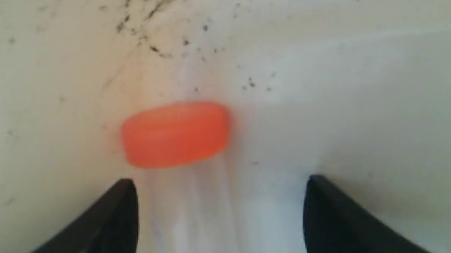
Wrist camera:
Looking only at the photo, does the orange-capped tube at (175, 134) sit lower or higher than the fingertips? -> The orange-capped tube at (175, 134) is higher in the photo.
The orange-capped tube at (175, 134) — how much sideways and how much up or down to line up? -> Adjust 1.2cm left and 2.6cm up.
